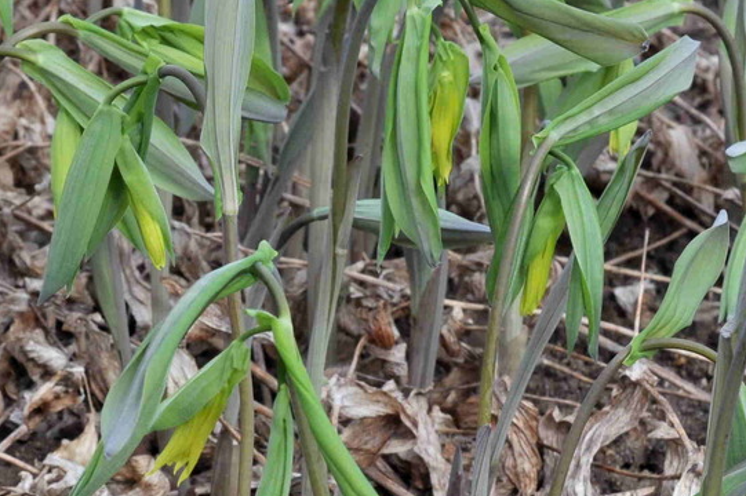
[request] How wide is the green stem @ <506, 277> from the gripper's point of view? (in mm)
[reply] Maybe 6 mm.
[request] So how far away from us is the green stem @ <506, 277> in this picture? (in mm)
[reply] Its depth is about 844 mm.
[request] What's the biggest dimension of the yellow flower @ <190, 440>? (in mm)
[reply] I'd say 34 mm.
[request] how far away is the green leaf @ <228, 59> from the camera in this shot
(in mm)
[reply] Roughly 778 mm from the viewpoint.
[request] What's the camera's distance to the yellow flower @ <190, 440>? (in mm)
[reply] Around 751 mm.
